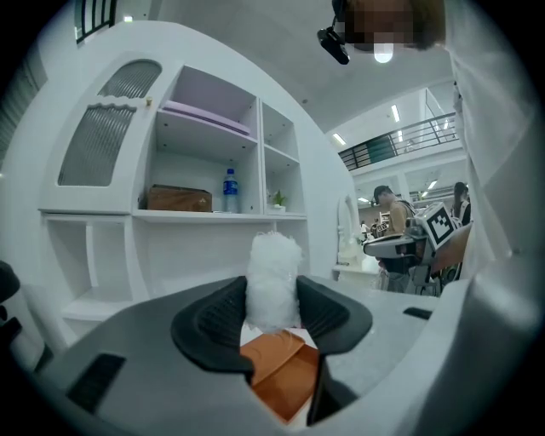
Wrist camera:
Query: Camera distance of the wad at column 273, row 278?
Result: approx. 8.9cm
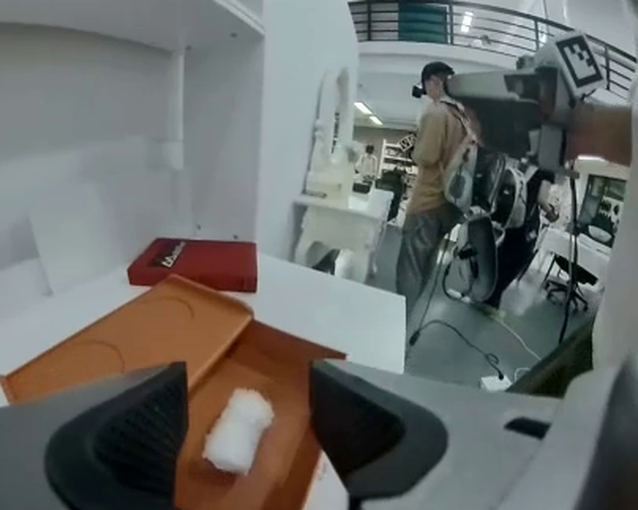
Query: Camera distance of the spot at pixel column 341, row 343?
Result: approx. 35.7cm
